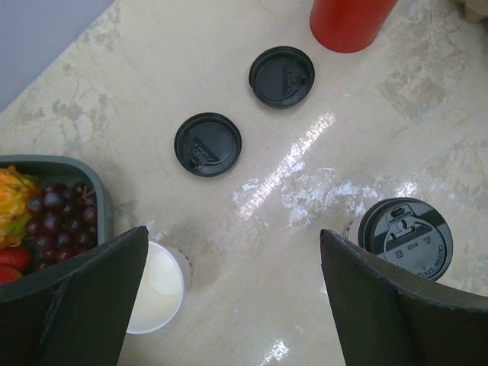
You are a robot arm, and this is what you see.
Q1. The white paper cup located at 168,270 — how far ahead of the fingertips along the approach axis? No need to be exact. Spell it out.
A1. ten centimetres

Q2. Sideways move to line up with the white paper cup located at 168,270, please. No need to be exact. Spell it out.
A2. ten centimetres to the left

